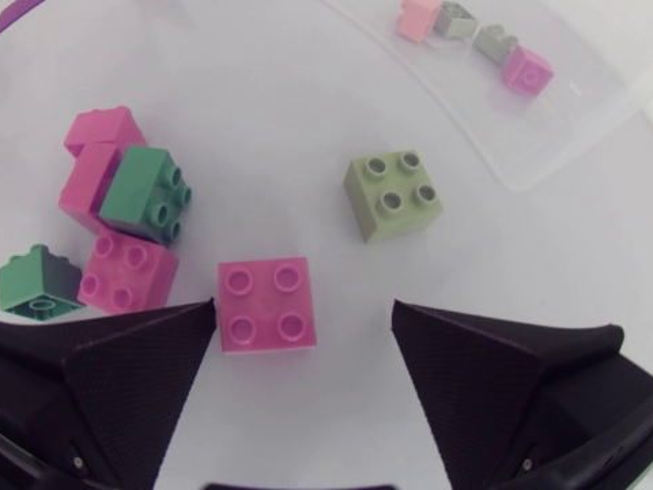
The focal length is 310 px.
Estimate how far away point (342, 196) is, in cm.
13.8
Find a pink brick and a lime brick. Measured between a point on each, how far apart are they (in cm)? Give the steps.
Pink brick: at (263, 287), depth ≈ 10.2 cm
Lime brick: at (388, 184), depth ≈ 12.0 cm
Difference in the image plane ≈ 6.0 cm
Depth difference = 12.0 - 10.2 = 1.8 cm
Distance = sqrt(difference in the image plane^2 + depth difference^2) = sqrt(6.0^2 + 1.8^2) = 6.3 cm
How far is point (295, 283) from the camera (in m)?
0.102
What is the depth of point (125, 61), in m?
0.170
